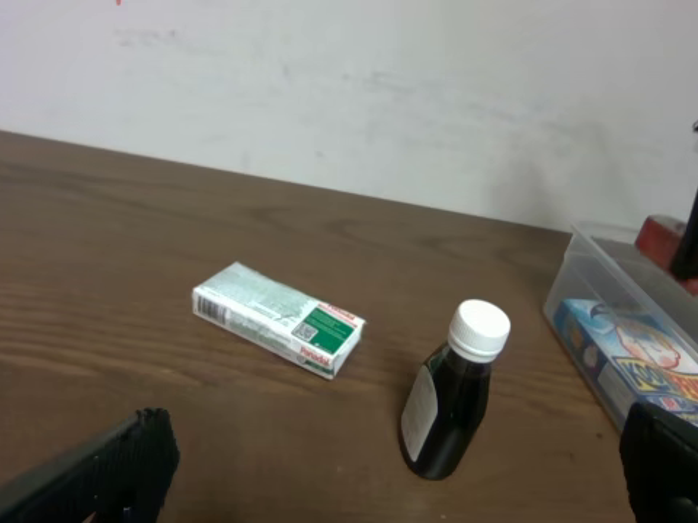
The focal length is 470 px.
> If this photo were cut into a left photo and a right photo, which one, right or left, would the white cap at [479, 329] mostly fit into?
Right.
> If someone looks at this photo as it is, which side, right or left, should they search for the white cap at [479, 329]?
Right.
